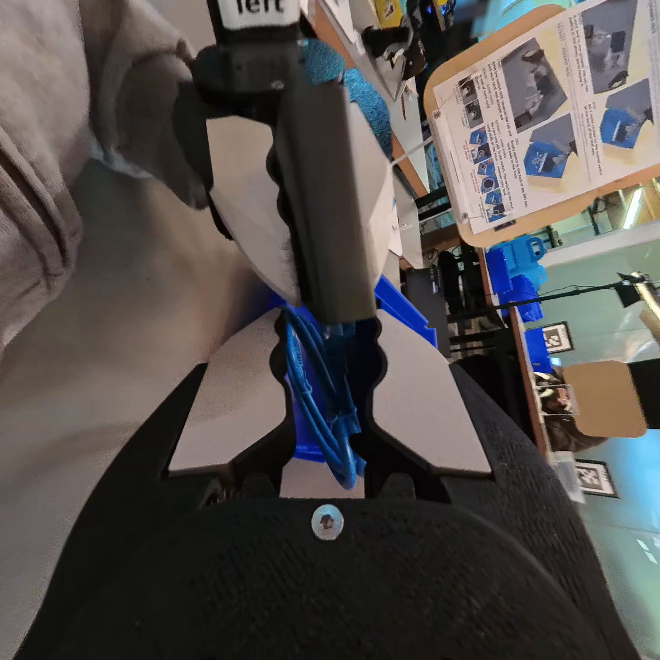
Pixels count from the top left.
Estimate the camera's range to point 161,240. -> Roughly 23.9 centimetres.
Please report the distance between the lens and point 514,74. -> Maybe 48.2 centimetres.
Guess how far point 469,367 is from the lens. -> About 202.1 centimetres.
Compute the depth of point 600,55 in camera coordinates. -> It's about 45.3 centimetres away.
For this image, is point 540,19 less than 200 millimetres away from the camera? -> Nope.
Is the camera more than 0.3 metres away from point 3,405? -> Nope.
